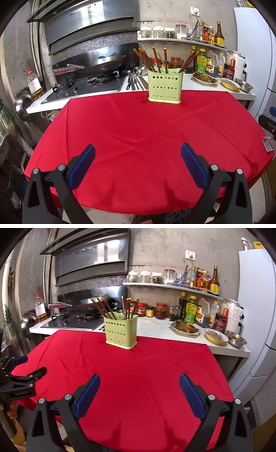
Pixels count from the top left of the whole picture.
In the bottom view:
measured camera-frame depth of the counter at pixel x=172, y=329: 679 millimetres
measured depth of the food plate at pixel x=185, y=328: 642 millimetres
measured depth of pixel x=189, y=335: 615 millimetres
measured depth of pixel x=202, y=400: 65 millimetres
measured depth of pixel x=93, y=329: 629 millimetres
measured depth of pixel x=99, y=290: 870 millimetres
